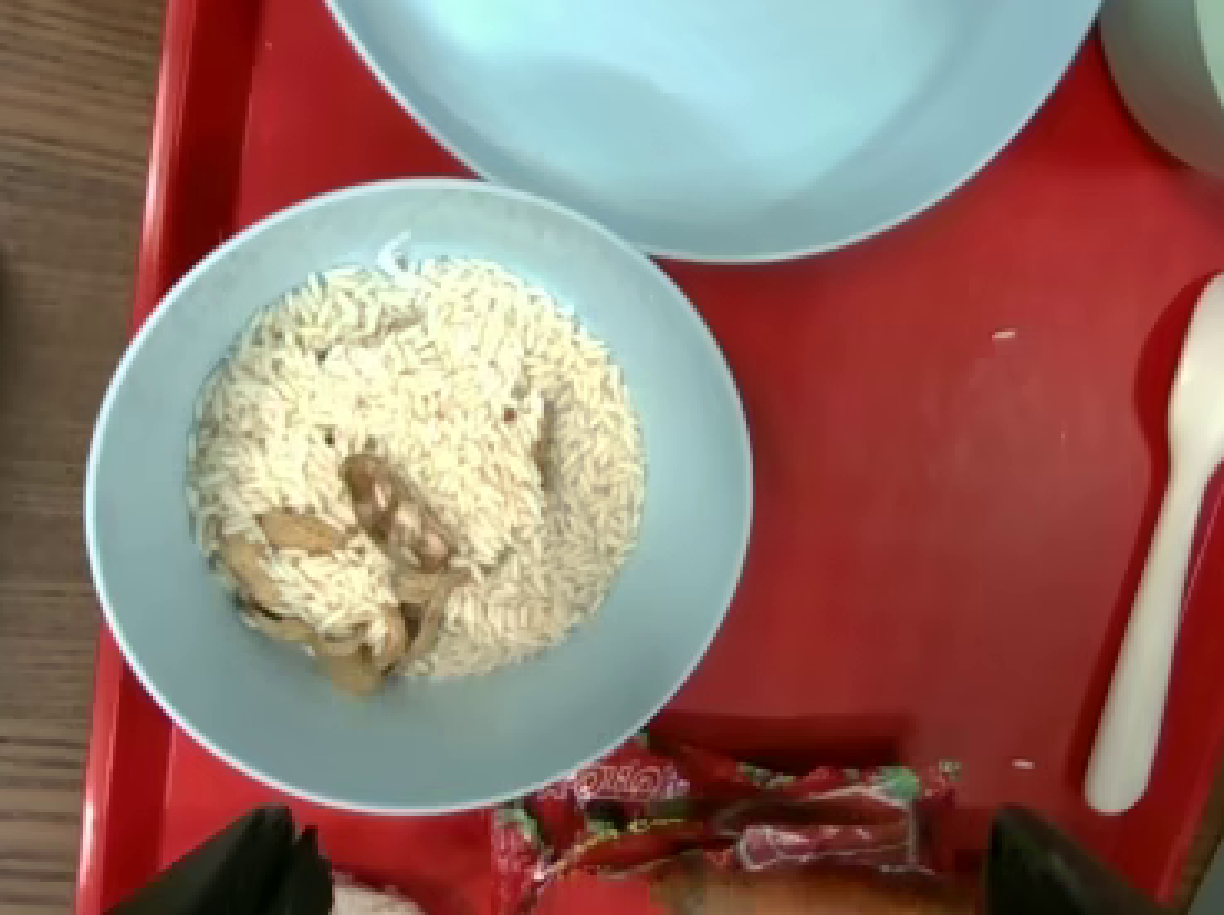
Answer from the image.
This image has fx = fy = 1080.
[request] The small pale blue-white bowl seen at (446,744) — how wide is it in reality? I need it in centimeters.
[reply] 11.9cm
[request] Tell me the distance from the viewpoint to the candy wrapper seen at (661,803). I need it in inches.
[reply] 10.6in
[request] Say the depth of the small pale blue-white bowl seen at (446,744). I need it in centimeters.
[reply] 22.4cm
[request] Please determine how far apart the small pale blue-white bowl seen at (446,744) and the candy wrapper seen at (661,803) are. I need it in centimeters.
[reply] 6.8cm
